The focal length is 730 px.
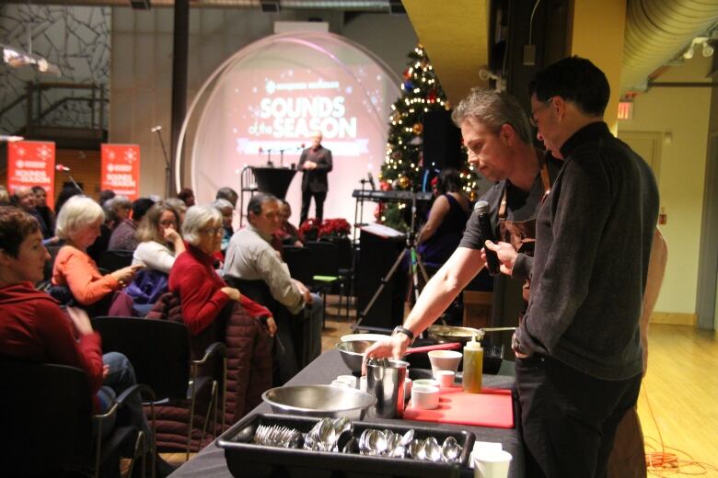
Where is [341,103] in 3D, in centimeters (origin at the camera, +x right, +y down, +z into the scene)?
(-30, -237, 1267)

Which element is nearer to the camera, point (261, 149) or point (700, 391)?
point (700, 391)

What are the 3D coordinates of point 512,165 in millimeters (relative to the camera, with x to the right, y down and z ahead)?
(467, -223, 2215)

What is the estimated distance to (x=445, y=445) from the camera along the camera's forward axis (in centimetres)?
129

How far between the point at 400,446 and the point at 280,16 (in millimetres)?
13268

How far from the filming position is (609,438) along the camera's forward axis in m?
1.71

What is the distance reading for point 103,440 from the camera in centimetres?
264

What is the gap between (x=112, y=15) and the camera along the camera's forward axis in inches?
549

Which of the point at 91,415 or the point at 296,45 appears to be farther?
the point at 296,45

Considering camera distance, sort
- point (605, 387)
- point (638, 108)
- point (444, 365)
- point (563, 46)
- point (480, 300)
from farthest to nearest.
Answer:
point (638, 108)
point (480, 300)
point (563, 46)
point (444, 365)
point (605, 387)

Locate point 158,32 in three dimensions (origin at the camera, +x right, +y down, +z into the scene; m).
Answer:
(-3.88, -4.01, 14.09)

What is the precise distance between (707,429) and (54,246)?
506cm

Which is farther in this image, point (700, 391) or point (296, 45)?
point (296, 45)

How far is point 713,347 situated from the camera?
8.17 meters

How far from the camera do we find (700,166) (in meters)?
9.58

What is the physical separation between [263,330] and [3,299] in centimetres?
171

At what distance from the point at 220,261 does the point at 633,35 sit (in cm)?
333

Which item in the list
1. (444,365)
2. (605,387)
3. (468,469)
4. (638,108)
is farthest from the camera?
(638,108)

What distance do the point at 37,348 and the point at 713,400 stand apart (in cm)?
523

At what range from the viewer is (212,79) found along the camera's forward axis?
527 inches

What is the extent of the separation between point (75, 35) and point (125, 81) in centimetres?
189

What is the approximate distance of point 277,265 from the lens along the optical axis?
4.43 metres

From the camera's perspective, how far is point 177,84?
41.2ft
